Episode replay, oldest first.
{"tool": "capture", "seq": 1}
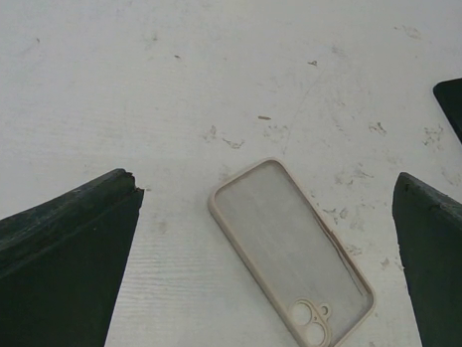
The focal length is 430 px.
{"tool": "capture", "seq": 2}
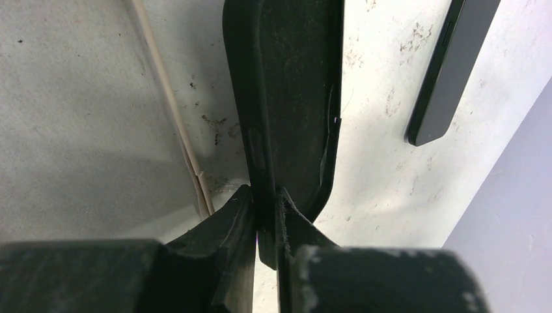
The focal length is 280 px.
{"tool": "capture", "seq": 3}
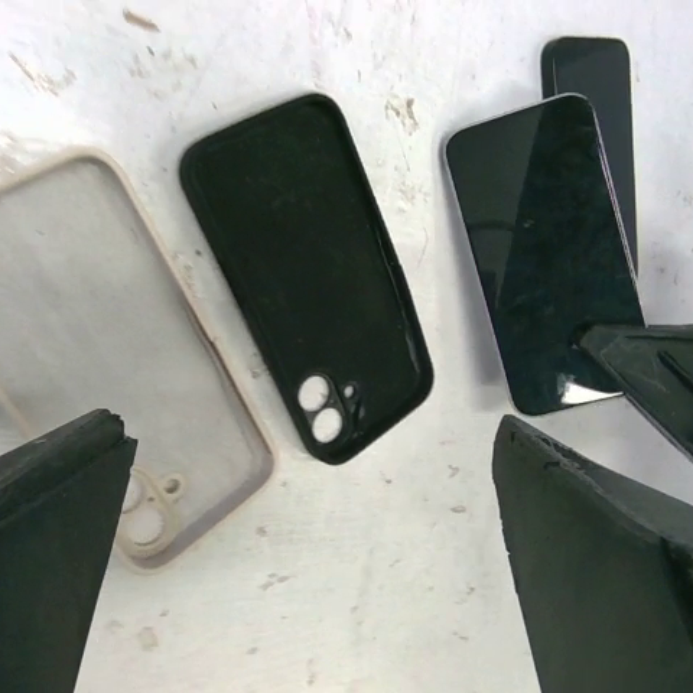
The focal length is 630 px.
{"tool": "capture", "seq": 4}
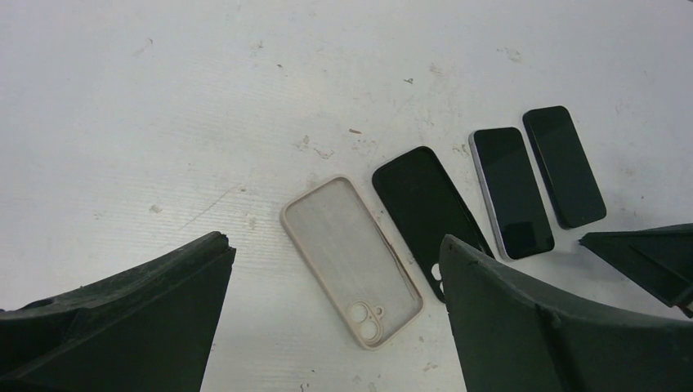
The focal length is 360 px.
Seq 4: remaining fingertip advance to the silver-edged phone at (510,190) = 17.2 cm.
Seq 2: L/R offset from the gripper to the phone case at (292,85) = 1.4 cm to the right.
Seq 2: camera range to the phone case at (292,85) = 14.0 cm.
